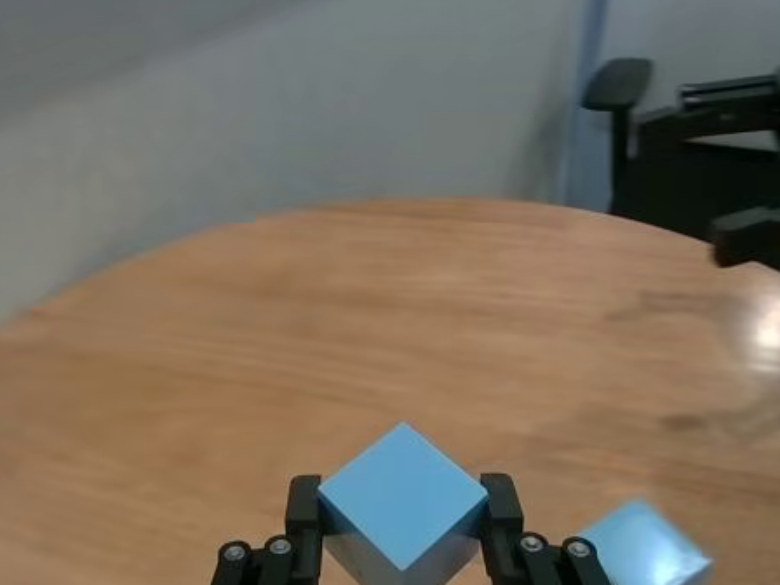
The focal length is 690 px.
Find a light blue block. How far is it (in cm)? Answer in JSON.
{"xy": [404, 507], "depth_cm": 15.3}
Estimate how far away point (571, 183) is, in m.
1.44
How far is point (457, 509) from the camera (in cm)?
15.3
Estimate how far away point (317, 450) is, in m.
0.34
